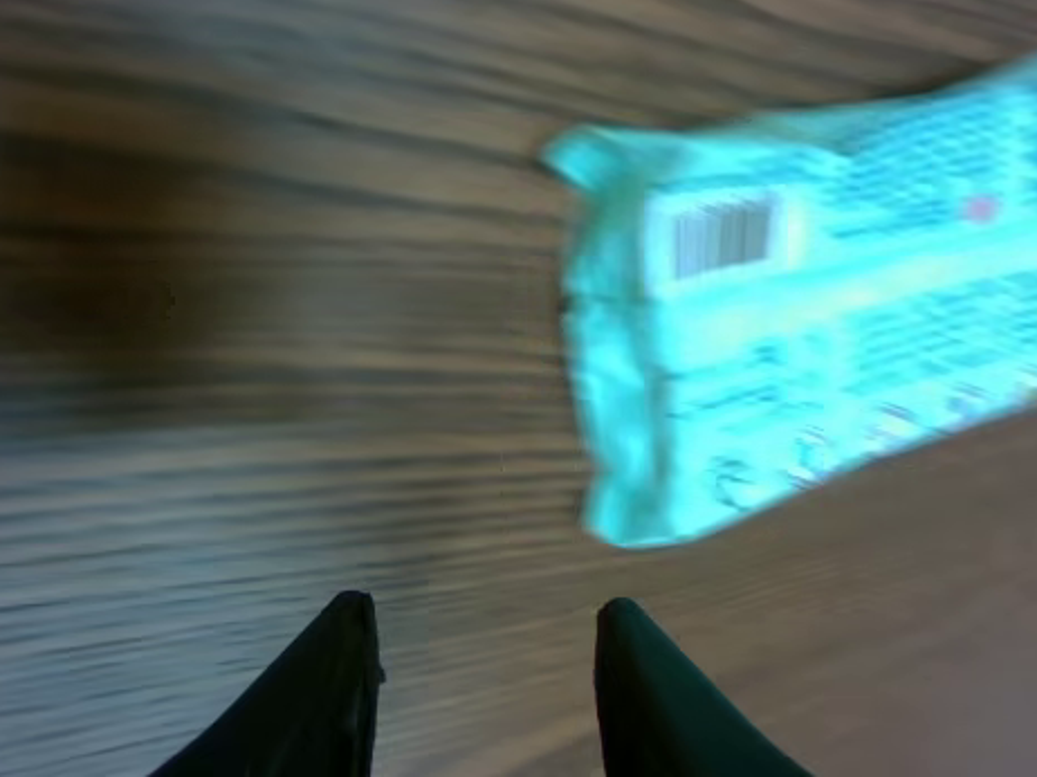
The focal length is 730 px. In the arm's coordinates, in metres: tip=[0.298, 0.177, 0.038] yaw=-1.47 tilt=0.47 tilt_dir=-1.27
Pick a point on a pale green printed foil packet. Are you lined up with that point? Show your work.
Pale green printed foil packet: at (842, 261)
Where the gripper would land: (384, 487)
Gap right in the picture ≈ 0.083 m
Gap up in the picture ≈ 0.040 m
Picture right, in the arm's axes = (cos(yaw), sin(yaw)) = (cos(-1.47), sin(-1.47)) = (0.101, -0.995)
Picture up, in the arm's axes = (-sin(yaw), cos(yaw)) = (0.995, 0.101)
Move = gap right × picture right + gap up × picture up = 0.083 × (0.101, -0.995) + 0.040 × (0.995, 0.101) = (0.048, -0.079) m
Goal = tip + move = (0.298, 0.177) + (0.048, -0.079) = (0.346, 0.098) m
Length of the move = √(0.048² + (-0.079)²) = 0.092 m
Lined up (within 0.02 m)? 0.092 ≥ 0.02, so no
